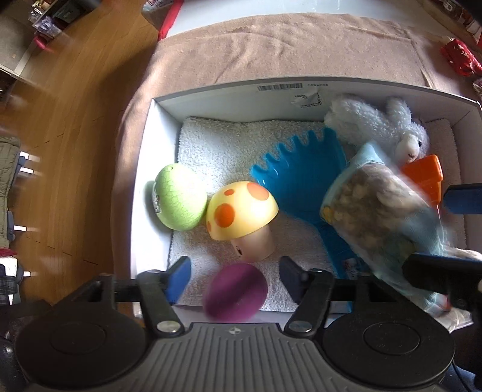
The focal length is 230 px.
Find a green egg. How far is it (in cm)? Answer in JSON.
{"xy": [179, 197], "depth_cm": 17.2}
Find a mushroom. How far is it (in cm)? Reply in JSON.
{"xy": [240, 213], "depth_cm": 17.3}
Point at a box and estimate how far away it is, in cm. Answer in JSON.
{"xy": [261, 99], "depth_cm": 18.7}
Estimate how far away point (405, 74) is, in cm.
22.0
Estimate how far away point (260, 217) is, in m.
0.176
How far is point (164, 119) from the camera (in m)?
0.204
